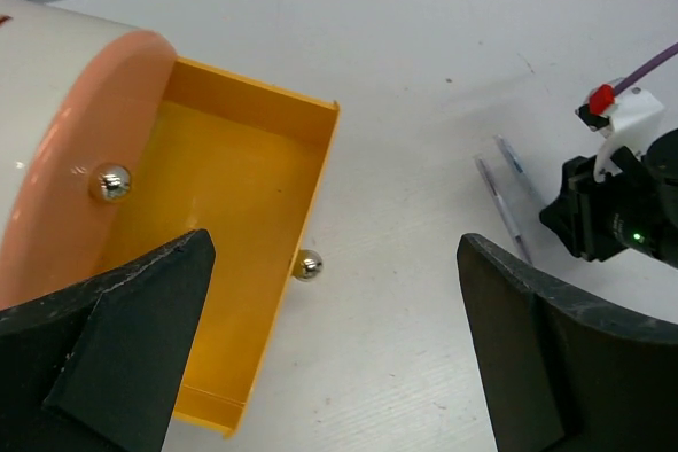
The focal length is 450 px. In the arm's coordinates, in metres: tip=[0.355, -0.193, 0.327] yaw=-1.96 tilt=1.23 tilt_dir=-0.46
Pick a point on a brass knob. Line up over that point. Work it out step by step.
Brass knob: at (309, 266)
Going straight down, the gripper lands at: (288, 312)
Error right in the image ≈ 0.007 m
Error up in the image ≈ 0.020 m
Image right, in the arm's axes = (cos(yaw), sin(yaw)) = (cos(-1.96), sin(-1.96)) = (-0.379, -0.925)
Image up, in the arm's axes = (-sin(yaw), cos(yaw)) = (0.925, -0.379)
Move = error right × image right + error up × image up = 0.007 × (-0.379, -0.925) + 0.020 × (0.925, -0.379) = (0.016, -0.014) m
Goal = tip + move = (0.355, -0.193) + (0.016, -0.014) = (0.371, -0.207) m
Length of the move = √(0.016² + (-0.014)²) = 0.021 m
Lined up before the move (within 0.02 m)? 0.021 ≥ 0.02, so no
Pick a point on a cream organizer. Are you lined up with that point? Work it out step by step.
Cream organizer: at (37, 61)
Going straight down, the gripper lands at: (288, 312)
Error right in the image ≈ -0.140 m
Error up in the image ≈ 0.098 m
Image right, in the arm's axes = (cos(yaw), sin(yaw)) = (cos(-1.96), sin(-1.96)) = (-0.379, -0.925)
Image up, in the arm's axes = (-sin(yaw), cos(yaw)) = (0.925, -0.379)
Move = error right × image right + error up × image up = -0.140 × (-0.379, -0.925) + 0.098 × (0.925, -0.379) = (0.144, 0.092) m
Goal = tip + move = (0.355, -0.193) + (0.144, 0.092) = (0.499, -0.101) m
Length of the move = √(0.144² + 0.092²) = 0.171 m
Lined up (within 0.02 m)? 0.171 ≥ 0.02, so no
